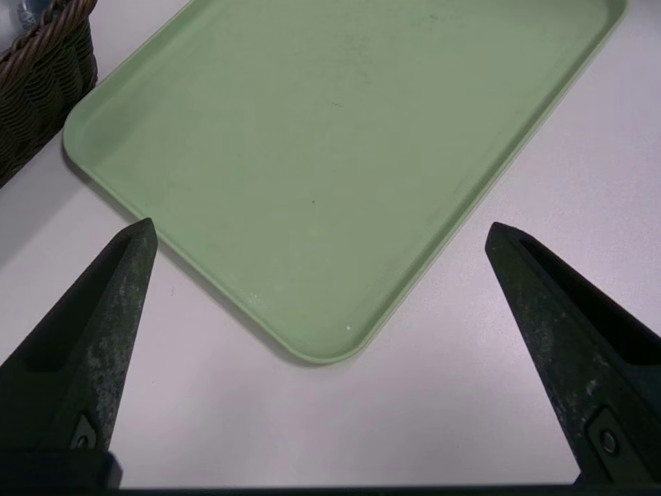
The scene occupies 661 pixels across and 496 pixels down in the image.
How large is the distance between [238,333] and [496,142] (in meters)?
0.225

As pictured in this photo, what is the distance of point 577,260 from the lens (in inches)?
12.11

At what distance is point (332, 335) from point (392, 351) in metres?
0.039

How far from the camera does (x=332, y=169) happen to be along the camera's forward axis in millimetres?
318

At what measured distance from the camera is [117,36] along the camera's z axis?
13.80 inches

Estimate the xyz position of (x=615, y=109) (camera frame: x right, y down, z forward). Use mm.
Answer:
(206, -100, 342)

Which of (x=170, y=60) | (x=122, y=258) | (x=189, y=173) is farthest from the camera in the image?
(x=170, y=60)

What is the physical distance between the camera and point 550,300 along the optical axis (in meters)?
0.098

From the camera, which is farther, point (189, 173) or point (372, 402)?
point (189, 173)

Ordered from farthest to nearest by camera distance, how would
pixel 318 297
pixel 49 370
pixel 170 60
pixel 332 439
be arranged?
pixel 170 60 → pixel 318 297 → pixel 332 439 → pixel 49 370

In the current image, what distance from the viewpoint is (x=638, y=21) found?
36.7 centimetres

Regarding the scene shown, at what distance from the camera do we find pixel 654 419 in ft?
0.234

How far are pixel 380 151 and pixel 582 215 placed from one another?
5.63 inches

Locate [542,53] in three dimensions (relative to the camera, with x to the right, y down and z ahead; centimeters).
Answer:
(16.1, -14.8, 35.3)

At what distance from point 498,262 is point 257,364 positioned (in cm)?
19.3

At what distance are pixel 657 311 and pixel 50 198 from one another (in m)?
0.418

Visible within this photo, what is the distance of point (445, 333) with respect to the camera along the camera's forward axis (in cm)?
28.9

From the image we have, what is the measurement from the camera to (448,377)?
28.1 cm

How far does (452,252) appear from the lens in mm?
305

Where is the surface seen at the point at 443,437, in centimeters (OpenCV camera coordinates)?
(6.7, 11.3, 27.1)

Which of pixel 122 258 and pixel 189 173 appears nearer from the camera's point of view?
pixel 122 258

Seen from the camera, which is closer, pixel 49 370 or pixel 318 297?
pixel 49 370

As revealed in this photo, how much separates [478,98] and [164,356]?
28.8 centimetres
